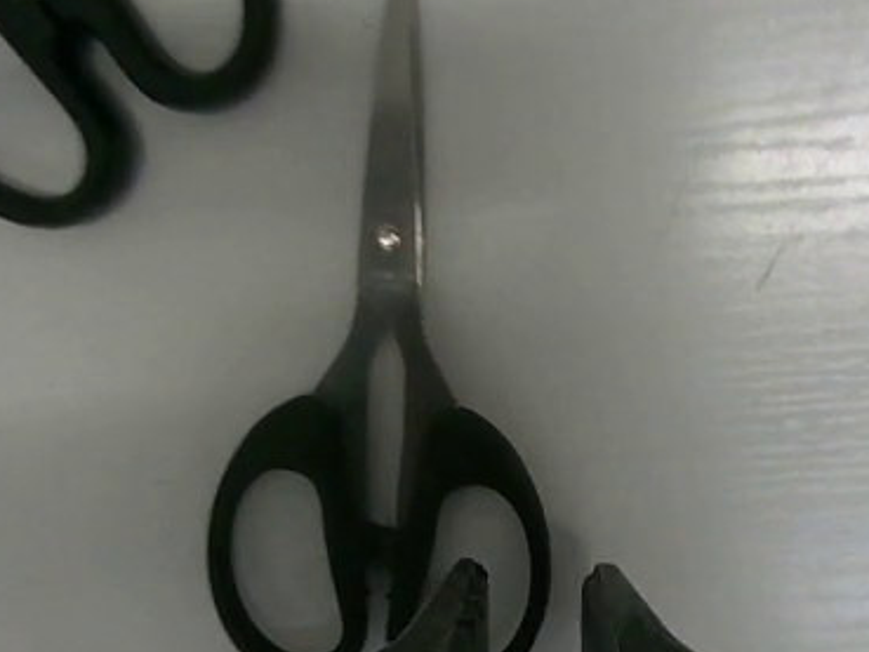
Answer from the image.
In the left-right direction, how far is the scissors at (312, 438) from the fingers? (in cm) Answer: left: 3.7 centimetres
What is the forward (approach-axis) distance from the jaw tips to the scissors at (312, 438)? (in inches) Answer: 0.8 inches
